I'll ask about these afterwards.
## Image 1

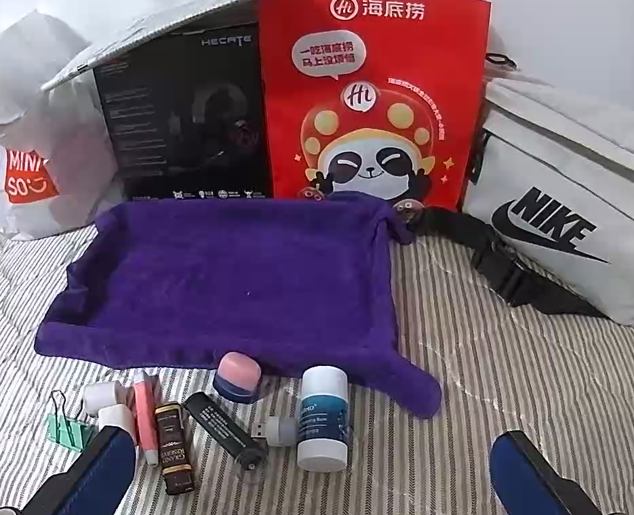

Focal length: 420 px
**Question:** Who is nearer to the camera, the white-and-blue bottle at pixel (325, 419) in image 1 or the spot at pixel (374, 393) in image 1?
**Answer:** the white-and-blue bottle at pixel (325, 419) in image 1

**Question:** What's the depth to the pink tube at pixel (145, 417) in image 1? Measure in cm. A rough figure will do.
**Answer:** 30 centimetres

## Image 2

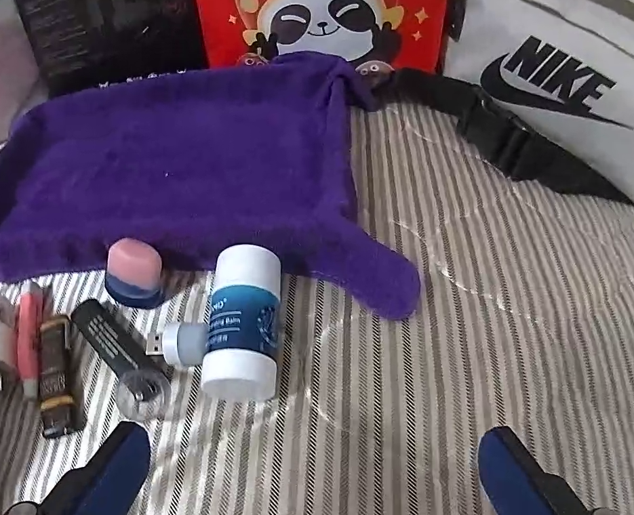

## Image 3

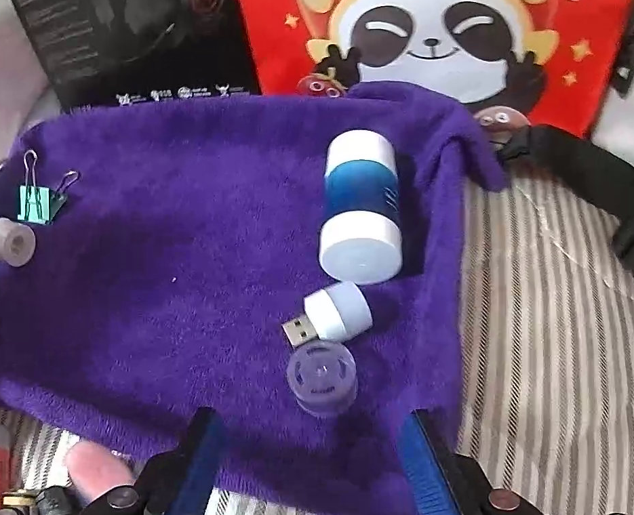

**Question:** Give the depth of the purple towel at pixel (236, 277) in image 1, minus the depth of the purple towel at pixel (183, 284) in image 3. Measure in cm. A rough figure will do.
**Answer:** 22 centimetres

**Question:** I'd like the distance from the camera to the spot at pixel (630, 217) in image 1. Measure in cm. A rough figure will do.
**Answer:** 32 centimetres

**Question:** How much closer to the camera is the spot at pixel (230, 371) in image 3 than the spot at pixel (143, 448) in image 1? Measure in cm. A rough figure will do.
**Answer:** 10 centimetres

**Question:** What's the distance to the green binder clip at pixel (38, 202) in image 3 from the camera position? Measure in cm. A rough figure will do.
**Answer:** 25 centimetres

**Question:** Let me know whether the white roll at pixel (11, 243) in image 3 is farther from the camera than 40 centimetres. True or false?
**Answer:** false

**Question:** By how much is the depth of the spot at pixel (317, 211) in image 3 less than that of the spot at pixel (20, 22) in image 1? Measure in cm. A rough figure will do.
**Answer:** 15 centimetres

